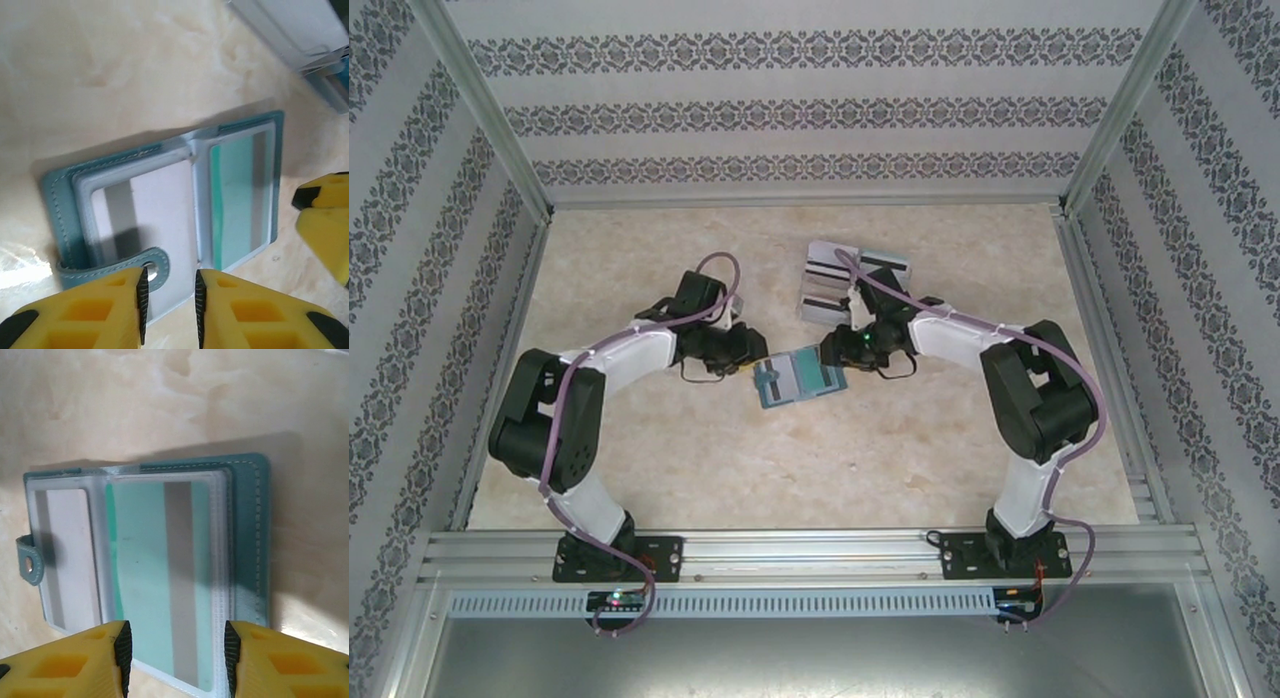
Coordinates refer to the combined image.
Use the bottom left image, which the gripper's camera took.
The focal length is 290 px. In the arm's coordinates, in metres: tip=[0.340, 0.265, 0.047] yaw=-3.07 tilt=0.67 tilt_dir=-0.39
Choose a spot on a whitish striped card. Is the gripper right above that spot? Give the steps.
Whitish striped card: pixel (67, 560)
Where the gripper would land: (210, 609)
Offset right in the picture ≈ -0.090 m
Offset up in the picture ≈ 0.005 m
Picture right, in the arm's axes = (cos(yaw), sin(yaw)) = (cos(-3.07), sin(-3.07)) = (-0.997, -0.072)
Picture up, in the arm's axes = (-sin(yaw), cos(yaw)) = (0.072, -0.997)
Move = offset right · picture right + offset up · picture up = -0.090 · (-0.997, -0.072) + 0.005 · (0.072, -0.997) = (0.090, 0.001) m
Target = tip + move = (0.340, 0.265) + (0.090, 0.001) = (0.430, 0.266) m
Distance to move = √(0.090² + 0.001²) = 0.090 m
Lined up (within 0.02 m)? 0.090 ≥ 0.02, so no
